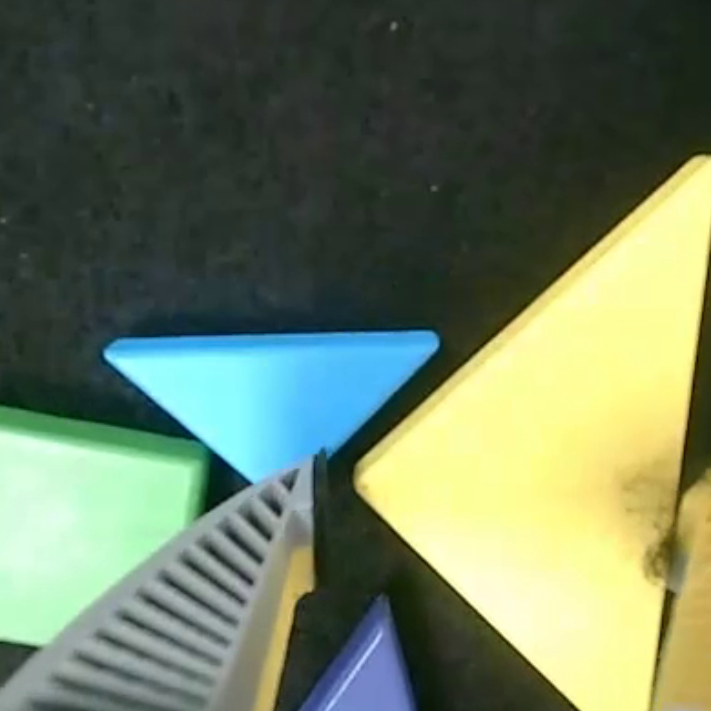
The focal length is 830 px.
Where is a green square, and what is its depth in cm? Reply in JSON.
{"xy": [66, 502], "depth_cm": 11.5}
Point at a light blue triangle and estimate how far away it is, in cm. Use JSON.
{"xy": [268, 401], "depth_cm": 11.7}
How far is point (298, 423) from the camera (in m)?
0.12
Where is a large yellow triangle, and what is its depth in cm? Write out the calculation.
Position in the image: (527, 480)
Edges: (405, 421), (678, 457)
Size in the image = √((678 - 405)² + (457 - 421)²) = 275 px
Real size ≈ 4.0 cm
Depth = focal length × real size / size in the image = 830 × 4.0 / 275 = 12.1 cm
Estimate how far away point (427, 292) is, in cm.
11.6
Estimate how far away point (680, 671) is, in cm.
8.6
